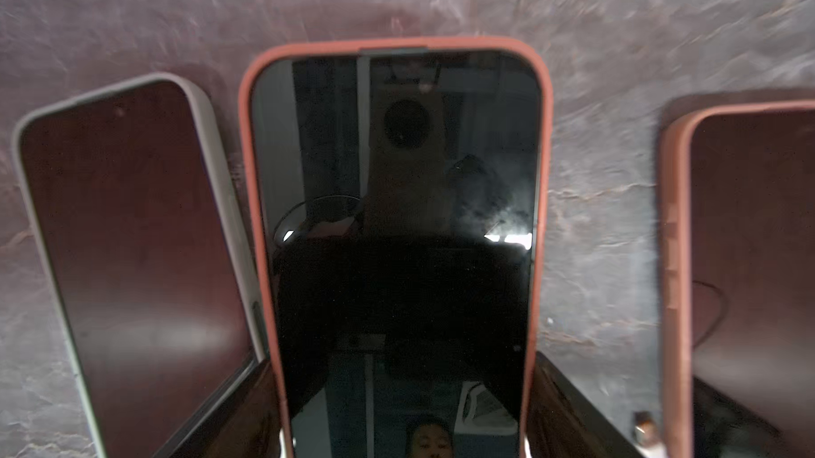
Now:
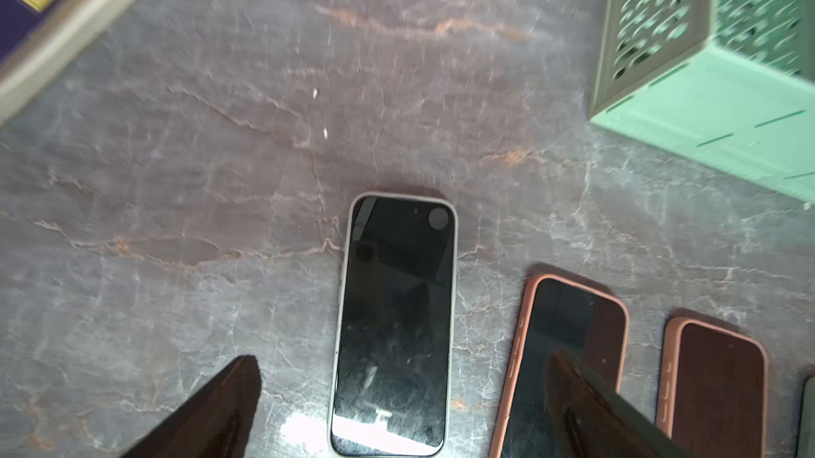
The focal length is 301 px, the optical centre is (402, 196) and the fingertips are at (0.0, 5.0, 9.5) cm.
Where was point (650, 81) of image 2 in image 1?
out of view
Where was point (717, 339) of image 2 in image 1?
[772, 125]
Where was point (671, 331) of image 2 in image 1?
[671, 146]
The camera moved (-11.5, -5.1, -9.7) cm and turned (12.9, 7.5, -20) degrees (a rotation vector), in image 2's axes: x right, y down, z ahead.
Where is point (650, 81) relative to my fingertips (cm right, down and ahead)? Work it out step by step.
In image 1: out of view, so can't triangulate
Depth by eye ≈ 19.2 cm
Right of the camera ≈ 15.9 cm
Down from the camera ≈ -6.9 cm
Offset = (right, down, depth) − fingertips = (15.9, -6.9, 19.2) − (0.0, 5.0, 9.5) = (15.9, -11.9, 9.7) cm
Would the fingertips close on that exact spot? no
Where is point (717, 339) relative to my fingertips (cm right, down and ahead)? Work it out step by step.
In image 1: (772, 125)
Lens distortion: small
Corrected for the turn = (772, 125) rotated by (-12.9, -7.5, 20) degrees = (683, 306)
Parallax in x = 683 − 717 = -34 px
Pixels from centre = 683 − 402 = 281 px
Depth = (focal length × move right − pixels from centre × move ahead) ÷ parallax = (301 × (-11.5) − 281 × (-9.7)) ÷ (-34) = (-3461.5 − (-2725.7)) ÷ (-34) = -735.8 ÷ (-34) = 21.6 cm
Right of the camera ≈ 22.7 cm
Down from the camera ≈ 9.6 cm
Offset = (right, down, depth) − fingertips = (22.7, 9.6, 21.6) − (0.0, 5.0, 9.5) = (22.7, 4.6, 12.1) cm
Would the fingertips close on that exact spot? no
